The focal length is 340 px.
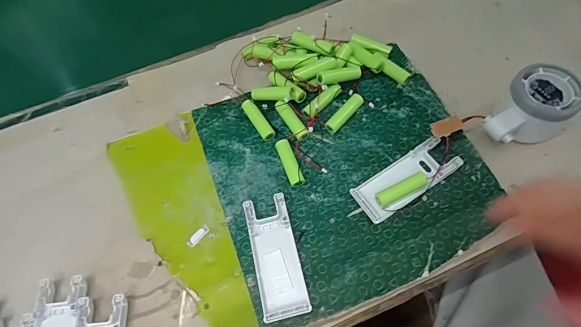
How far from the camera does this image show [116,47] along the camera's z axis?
1.06m

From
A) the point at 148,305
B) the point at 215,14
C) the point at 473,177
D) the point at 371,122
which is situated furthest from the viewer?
the point at 215,14

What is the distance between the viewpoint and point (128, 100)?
1.272 feet

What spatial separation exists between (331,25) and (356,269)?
0.950ft

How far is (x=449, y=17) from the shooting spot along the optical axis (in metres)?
0.41

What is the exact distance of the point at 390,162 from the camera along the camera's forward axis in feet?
1.12

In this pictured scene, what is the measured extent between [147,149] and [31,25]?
2.649 ft

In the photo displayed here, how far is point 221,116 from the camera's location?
0.37 meters

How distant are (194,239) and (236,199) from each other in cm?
5.3

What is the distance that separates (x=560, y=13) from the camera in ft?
1.34

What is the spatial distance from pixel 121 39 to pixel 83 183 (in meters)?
0.87

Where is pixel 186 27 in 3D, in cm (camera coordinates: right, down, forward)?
(-34.2, -44.6, 112.6)

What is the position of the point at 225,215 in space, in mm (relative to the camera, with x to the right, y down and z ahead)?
(-62, 49, 327)

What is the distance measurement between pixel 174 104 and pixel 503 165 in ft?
1.12

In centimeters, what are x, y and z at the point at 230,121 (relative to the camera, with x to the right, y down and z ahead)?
(-6.5, -4.5, 36.9)

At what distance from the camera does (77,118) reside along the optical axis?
0.38m

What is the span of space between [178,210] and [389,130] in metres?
0.23

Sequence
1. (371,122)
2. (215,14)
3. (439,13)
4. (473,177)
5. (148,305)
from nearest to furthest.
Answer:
(148,305)
(473,177)
(371,122)
(439,13)
(215,14)

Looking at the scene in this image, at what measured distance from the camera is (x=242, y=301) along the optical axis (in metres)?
0.29

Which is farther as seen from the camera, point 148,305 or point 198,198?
point 198,198

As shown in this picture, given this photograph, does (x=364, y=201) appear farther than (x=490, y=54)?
No

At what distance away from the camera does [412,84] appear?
1.220 ft
